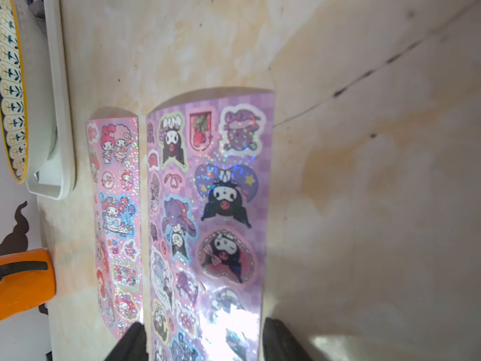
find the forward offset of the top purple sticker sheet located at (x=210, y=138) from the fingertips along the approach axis 44mm
